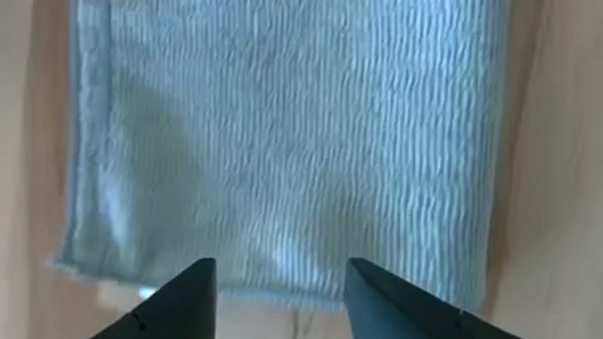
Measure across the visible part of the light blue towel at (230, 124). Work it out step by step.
Actual span ~ 15.8 cm
Edges: (73, 115), (495, 140)
Span in pixels = sqrt((495 - 73)**2 + (140 - 115)**2) = 423 px
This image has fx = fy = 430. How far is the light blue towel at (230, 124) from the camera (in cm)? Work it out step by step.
Depth = focal length * actual span / span in pixels = 430 * 15.8 / 423 = 16.1 cm
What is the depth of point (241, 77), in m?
0.160
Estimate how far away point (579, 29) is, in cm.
13.8
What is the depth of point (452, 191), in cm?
14.9
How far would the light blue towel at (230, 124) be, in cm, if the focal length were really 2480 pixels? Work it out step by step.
Depth = focal length * actual span / span in pixels = 2480 * 15.8 / 423 = 92.6 cm
